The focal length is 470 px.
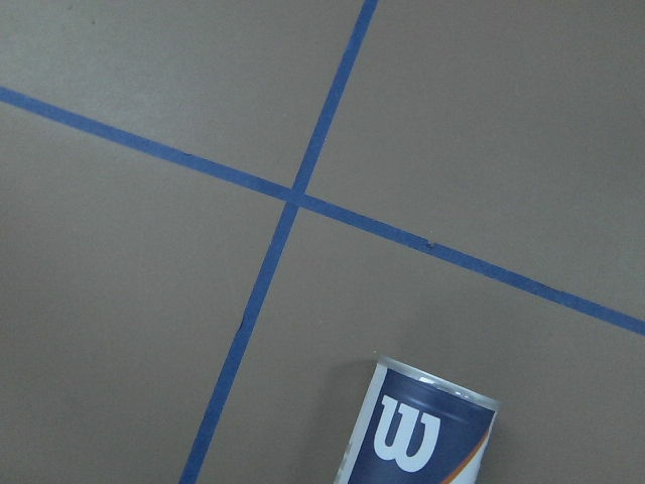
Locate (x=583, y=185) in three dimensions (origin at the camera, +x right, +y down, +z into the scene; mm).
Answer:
(198, -45, 355)

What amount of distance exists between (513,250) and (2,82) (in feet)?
1.28

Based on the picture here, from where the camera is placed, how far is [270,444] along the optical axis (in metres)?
0.31

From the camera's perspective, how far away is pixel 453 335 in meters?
0.33

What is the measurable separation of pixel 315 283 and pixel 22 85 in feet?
0.83

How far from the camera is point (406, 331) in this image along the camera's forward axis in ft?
1.07

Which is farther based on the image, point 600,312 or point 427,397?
point 600,312

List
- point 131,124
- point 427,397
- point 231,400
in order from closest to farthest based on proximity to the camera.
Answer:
point 427,397
point 231,400
point 131,124

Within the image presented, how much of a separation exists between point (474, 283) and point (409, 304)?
5.0cm

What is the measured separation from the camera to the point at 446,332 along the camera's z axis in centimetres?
32.9

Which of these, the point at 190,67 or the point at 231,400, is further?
the point at 190,67

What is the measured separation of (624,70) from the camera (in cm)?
37.5

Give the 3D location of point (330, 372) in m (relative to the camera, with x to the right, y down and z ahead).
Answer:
(0.005, 0.088, 0.319)

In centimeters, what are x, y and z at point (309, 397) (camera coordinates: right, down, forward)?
(-0.9, 10.4, 31.6)

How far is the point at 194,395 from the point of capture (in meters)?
0.31

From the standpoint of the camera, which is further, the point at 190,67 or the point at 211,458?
the point at 190,67

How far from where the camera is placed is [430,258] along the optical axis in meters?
0.34

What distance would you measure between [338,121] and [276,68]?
62 millimetres

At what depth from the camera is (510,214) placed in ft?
1.14

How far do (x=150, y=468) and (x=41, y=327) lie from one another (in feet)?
0.39

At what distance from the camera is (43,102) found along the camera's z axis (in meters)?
0.33

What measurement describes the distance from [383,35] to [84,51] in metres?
0.22

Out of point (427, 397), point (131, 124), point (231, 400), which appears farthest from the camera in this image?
point (131, 124)
